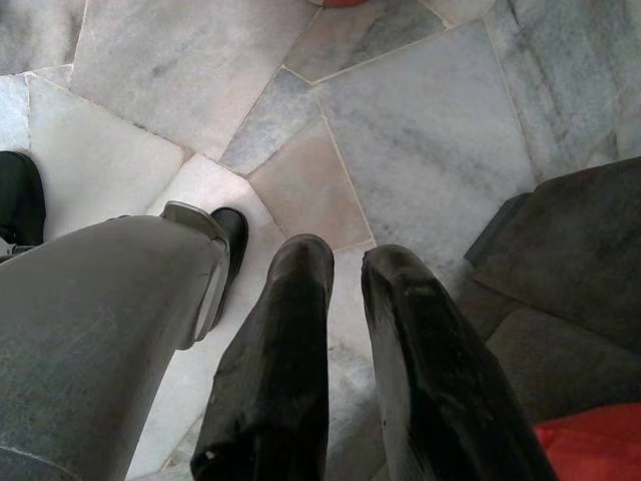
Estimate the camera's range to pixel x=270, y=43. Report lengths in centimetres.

59.8

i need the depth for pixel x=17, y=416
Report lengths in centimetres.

9.0

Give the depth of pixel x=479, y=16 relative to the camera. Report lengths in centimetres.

62.5

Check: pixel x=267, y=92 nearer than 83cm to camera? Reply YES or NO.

YES

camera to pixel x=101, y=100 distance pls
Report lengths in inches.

22.8

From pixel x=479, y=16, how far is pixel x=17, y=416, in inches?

28.8

